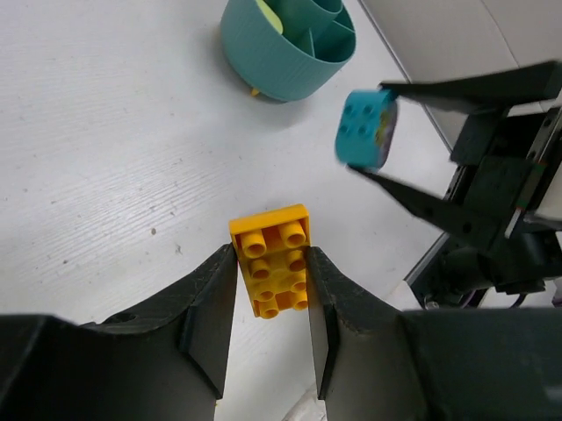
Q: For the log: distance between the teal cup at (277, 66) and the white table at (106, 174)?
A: 20.6 centimetres.
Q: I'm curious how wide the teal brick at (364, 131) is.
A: 4.4 centimetres.
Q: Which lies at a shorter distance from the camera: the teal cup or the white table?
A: The white table.
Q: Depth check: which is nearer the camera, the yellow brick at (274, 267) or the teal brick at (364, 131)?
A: The yellow brick.
